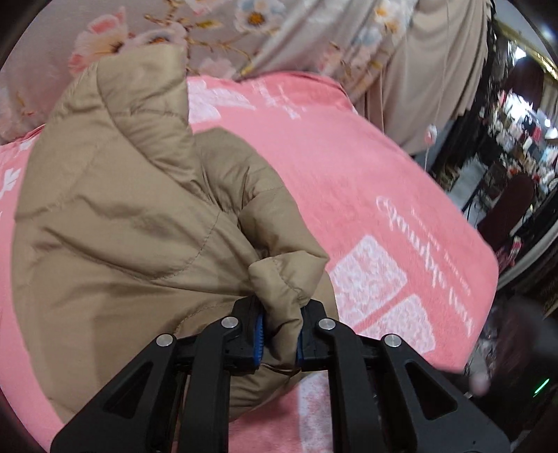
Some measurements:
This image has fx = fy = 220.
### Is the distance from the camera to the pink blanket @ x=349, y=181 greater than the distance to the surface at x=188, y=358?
yes

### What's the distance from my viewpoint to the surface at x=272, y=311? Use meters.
0.083

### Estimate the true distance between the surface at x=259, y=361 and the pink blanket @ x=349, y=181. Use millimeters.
351

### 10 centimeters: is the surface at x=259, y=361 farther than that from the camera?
no

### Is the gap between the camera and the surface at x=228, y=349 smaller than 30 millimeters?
no

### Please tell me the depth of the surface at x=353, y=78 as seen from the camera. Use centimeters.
66.0

